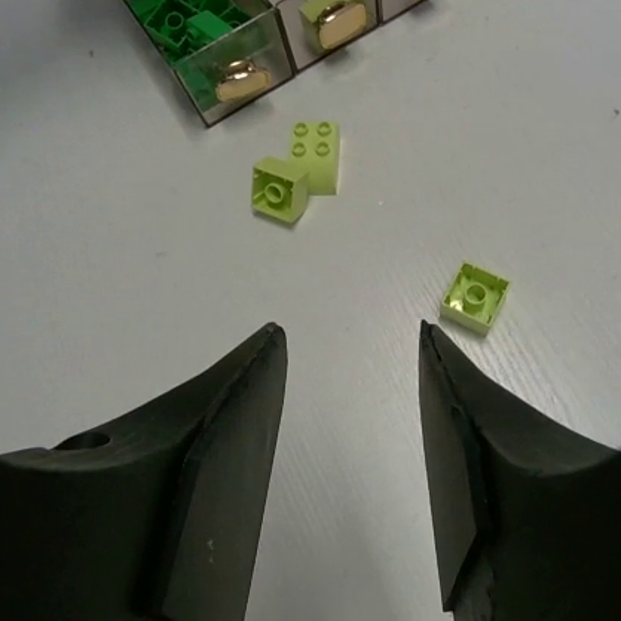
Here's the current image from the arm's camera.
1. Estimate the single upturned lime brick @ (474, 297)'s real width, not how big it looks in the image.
0.033 meters.
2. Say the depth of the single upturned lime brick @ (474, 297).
0.355 meters.
